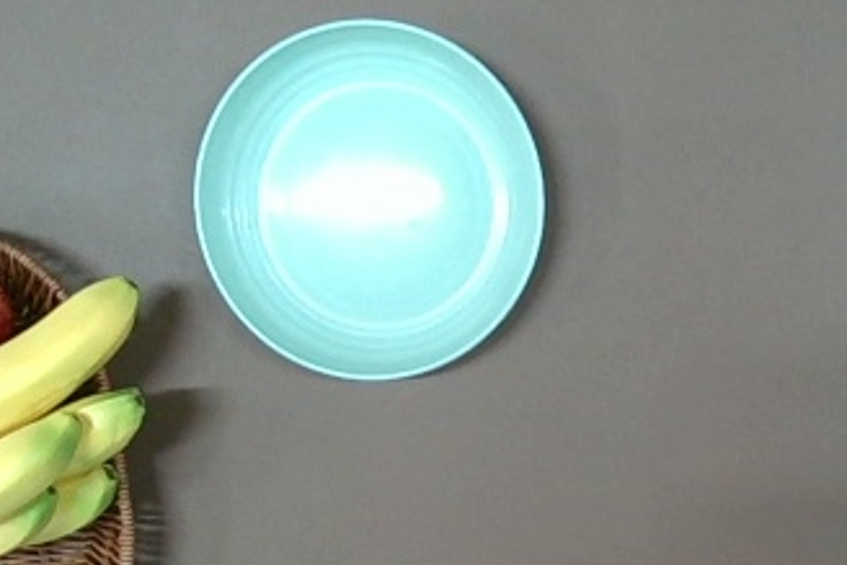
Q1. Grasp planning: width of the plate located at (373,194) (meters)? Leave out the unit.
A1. 0.197

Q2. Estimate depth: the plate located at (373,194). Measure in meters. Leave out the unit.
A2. 0.576

